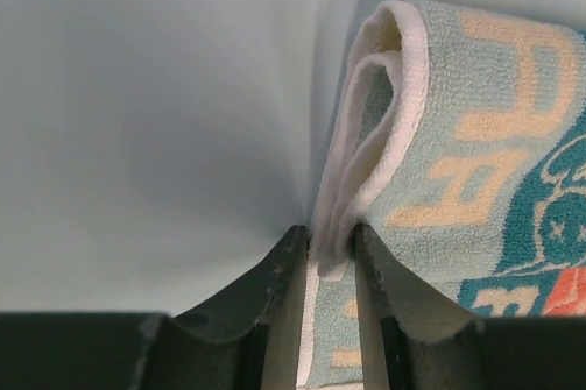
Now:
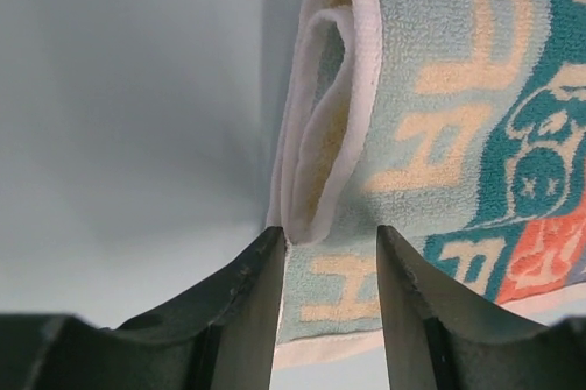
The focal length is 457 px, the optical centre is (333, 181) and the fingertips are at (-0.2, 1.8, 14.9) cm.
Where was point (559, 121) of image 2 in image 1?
out of view
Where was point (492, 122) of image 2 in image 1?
[527, 166]
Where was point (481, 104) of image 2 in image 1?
[519, 149]
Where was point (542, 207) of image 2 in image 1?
[573, 254]
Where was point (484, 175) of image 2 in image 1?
[511, 216]
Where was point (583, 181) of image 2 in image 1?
out of view
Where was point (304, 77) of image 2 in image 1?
[349, 120]
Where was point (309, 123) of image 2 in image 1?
[350, 163]
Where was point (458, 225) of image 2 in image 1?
[487, 266]
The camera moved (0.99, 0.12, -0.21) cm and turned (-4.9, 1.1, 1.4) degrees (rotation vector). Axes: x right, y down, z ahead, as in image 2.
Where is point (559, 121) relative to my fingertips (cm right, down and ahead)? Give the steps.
In image 1: out of view, so can't triangulate
Estimated depth ~ 17.1 cm
Right of the camera = (x - centre x) * depth / focal length = (559 - 333) * 17.1 / 457 = 8.5 cm
Down from the camera = (y - centre y) * depth / focal length = (121 - 181) * 17.1 / 457 = -2.2 cm
Offset = (right, down, depth) - fingertips = (8.5, -2.2, 17.1) - (-0.2, 1.8, 14.9) = (8.7, -4.0, 2.2) cm
Would the fingertips close on that exact spot? no
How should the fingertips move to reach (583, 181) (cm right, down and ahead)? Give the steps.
In image 1: out of view, so can't triangulate
Estimated depth ~ 19.7 cm
Right of the camera = (x - centre x) * depth / focal length = (583 - 333) * 19.7 / 457 = 10.8 cm
Down from the camera = (y - centre y) * depth / focal length = (181 - 181) * 19.7 / 457 = 0.0 cm
Offset = (right, down, depth) - fingertips = (10.8, 0.0, 19.7) - (-0.2, 1.8, 14.9) = (11.0, -1.8, 4.8) cm
Would the fingertips close on that exact spot? no
